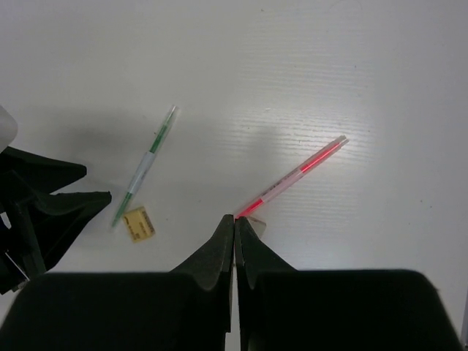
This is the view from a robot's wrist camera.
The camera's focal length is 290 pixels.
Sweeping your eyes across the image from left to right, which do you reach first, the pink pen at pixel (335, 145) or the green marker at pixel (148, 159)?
the green marker
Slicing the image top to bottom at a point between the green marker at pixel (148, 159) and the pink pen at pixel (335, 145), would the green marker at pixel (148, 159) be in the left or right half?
left
